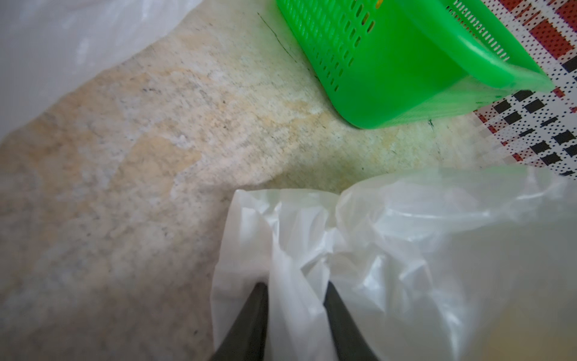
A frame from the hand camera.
Prompt: How much should the hand move up or down, in its own frame, to line up with the green basket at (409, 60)? A rough figure will do.
Response: 9cm up

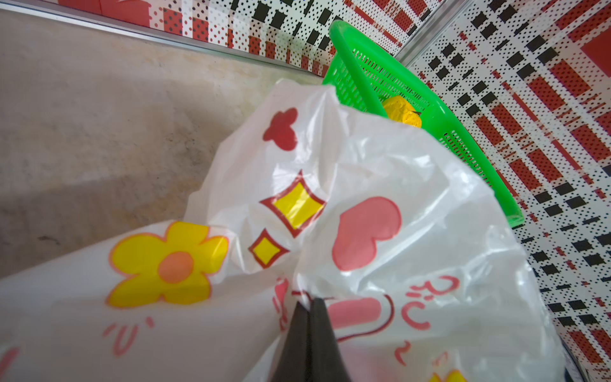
Prompt: How much should the hand move up or down, in its own frame, to line up with the bag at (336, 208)? A rough figure will do.
Response: 4cm up

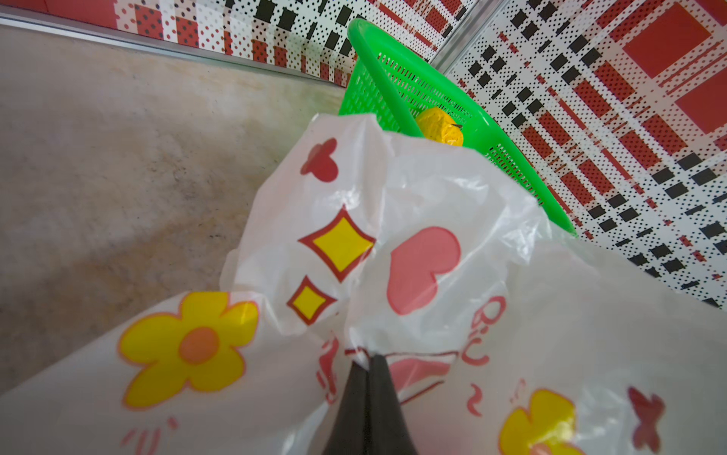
Prompt: How much should the hand move up or down, in its own frame, to line up with the green basket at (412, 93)? A rough figure will do.
Response: 8cm up

